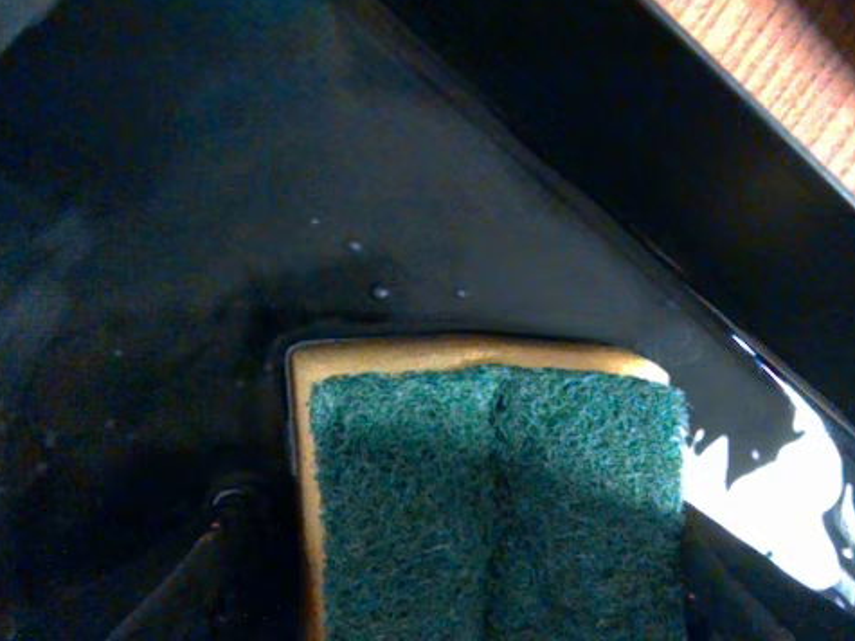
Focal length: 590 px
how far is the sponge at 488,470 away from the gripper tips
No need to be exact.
around 2cm
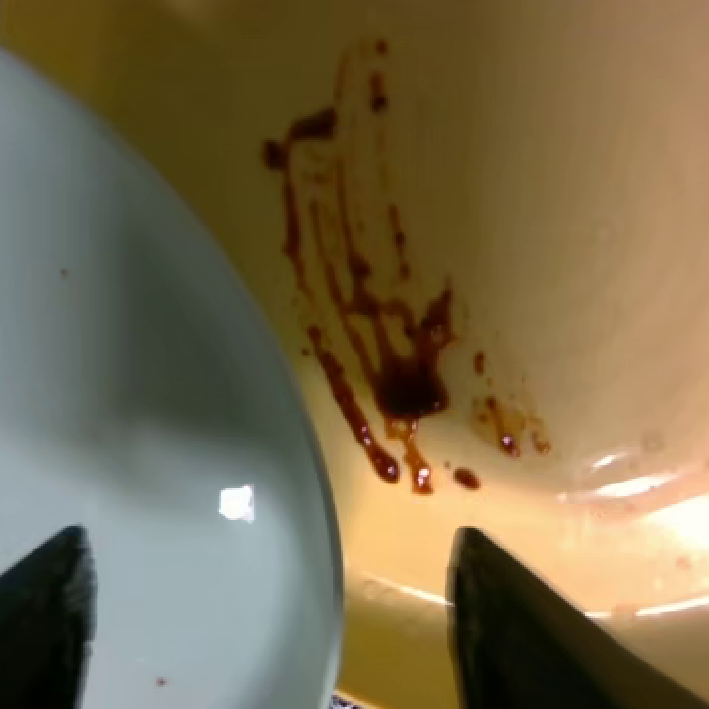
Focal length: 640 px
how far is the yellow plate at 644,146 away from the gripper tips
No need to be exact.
around 9cm
